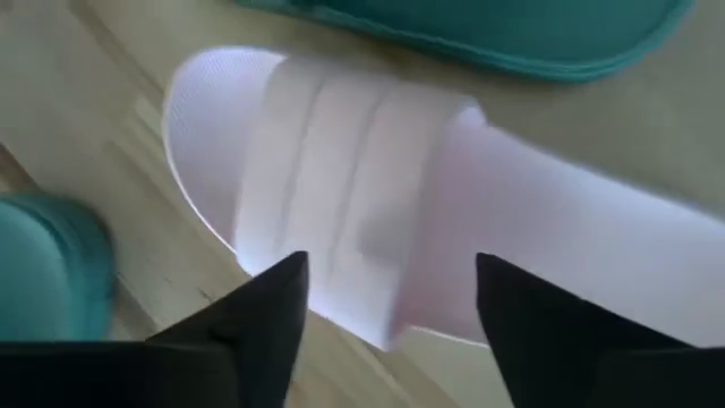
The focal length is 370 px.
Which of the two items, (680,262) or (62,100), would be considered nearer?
(680,262)

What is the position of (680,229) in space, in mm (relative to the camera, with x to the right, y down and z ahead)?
(134, 9, 154)

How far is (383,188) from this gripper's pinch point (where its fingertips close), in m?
0.026

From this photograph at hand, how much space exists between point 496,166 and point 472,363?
95 millimetres

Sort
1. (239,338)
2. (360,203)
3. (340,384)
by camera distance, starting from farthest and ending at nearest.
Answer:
(340,384) → (360,203) → (239,338)

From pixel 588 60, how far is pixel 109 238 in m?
0.255

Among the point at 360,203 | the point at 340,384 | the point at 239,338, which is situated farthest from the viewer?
the point at 340,384

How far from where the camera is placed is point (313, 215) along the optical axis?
0.121m

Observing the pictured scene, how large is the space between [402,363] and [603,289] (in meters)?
0.099

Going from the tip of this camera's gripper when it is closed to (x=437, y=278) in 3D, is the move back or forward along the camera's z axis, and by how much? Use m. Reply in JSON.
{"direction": "forward", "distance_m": 0.058}

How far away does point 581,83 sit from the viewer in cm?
15.4

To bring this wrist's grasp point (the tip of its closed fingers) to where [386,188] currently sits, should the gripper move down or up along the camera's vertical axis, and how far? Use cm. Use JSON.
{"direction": "up", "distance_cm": 2.5}

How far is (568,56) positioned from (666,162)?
0.202ft

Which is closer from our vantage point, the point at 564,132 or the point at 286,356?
the point at 286,356

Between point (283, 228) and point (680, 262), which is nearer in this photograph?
point (283, 228)

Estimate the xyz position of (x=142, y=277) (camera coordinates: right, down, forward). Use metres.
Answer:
(-0.125, 0.039, 0.205)

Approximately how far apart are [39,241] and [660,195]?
29.1 cm

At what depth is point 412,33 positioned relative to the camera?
158 mm

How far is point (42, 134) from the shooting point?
20.6cm

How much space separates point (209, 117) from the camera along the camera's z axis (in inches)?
6.30

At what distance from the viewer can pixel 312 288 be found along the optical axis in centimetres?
12.4

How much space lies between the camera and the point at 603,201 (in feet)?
0.520

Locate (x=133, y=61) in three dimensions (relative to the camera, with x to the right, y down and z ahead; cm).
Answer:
(-12.2, -7.7, 19.1)

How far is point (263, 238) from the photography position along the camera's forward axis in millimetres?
131

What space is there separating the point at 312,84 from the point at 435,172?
0.164 ft

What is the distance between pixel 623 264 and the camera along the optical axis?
160 mm

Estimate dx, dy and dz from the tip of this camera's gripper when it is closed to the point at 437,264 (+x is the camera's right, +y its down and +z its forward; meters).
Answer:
(0.023, 0.007, 0.058)
